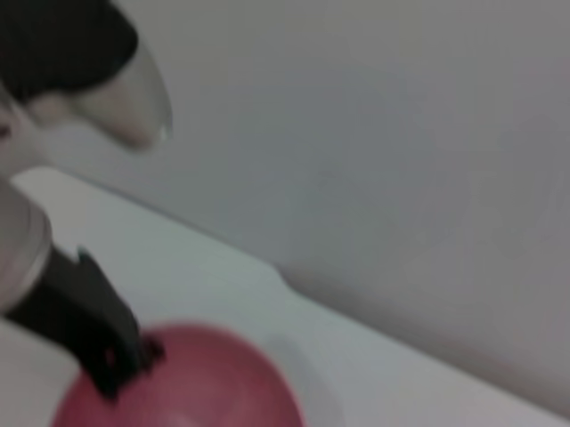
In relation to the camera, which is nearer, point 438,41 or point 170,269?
point 438,41

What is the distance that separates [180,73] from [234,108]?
6.8cm

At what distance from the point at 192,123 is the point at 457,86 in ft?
0.907

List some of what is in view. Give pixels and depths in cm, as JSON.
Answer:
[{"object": "pink bowl", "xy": [192, 383], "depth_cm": 37.9}]

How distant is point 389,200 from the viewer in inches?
18.59

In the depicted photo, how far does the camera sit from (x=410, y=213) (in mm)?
466

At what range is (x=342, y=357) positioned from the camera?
494 mm

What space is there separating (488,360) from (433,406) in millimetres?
80

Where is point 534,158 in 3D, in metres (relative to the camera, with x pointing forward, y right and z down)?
(0.384, 0.172, -0.040)

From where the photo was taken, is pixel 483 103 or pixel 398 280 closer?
pixel 483 103

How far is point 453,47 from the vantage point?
1.248 feet

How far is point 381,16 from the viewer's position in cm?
39.8

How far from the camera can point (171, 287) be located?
0.559 meters

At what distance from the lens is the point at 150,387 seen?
0.374 meters

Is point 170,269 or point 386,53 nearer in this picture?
point 386,53

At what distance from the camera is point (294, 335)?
0.514m

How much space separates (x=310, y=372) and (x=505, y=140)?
25.3cm

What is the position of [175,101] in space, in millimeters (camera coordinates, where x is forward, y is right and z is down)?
(555, -118, -116)
